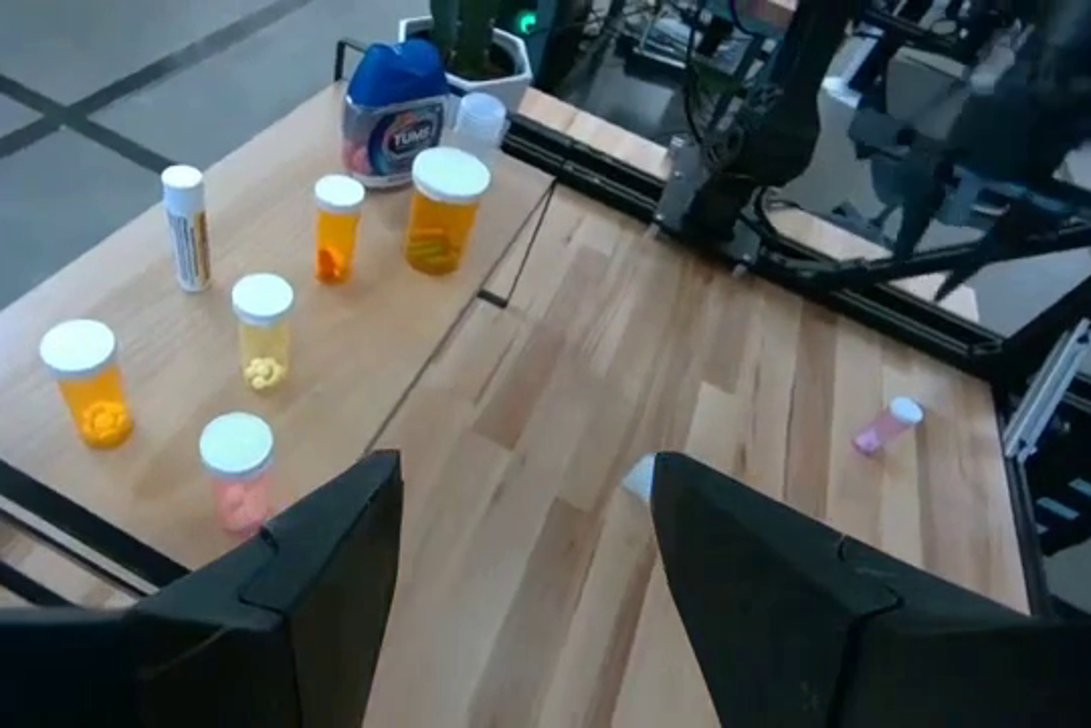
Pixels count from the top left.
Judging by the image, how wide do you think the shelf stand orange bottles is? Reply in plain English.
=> I'd put it at 2.4 centimeters.
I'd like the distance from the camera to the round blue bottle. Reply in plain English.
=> Estimated at 41.1 centimeters.
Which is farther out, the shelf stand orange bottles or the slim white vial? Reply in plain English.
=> The more distant is the slim white vial.
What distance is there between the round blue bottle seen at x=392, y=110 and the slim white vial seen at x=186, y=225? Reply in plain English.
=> I'd say 15.2 centimeters.
